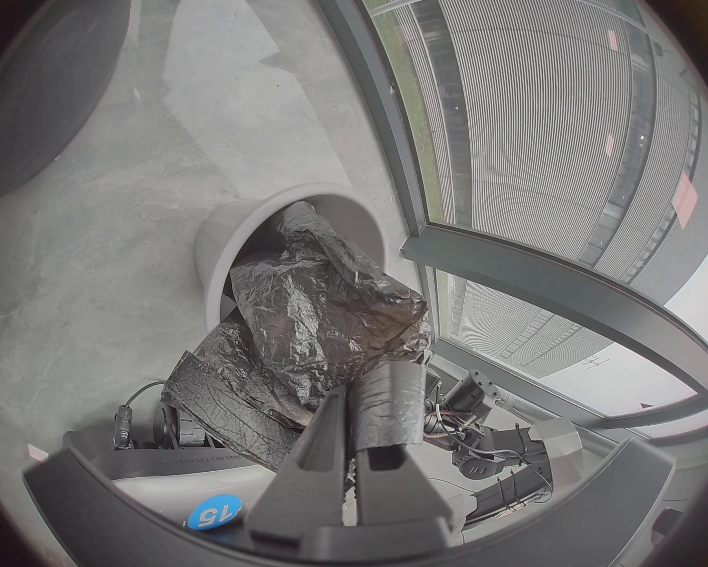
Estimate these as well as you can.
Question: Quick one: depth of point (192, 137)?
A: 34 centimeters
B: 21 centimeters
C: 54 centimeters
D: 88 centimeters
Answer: B

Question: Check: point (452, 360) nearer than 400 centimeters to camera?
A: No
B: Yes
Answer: B

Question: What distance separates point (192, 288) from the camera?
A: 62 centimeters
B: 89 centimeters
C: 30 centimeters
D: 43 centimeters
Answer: C

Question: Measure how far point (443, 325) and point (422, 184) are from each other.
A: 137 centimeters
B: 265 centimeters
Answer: A

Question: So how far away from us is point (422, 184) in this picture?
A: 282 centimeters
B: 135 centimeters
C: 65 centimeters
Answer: C

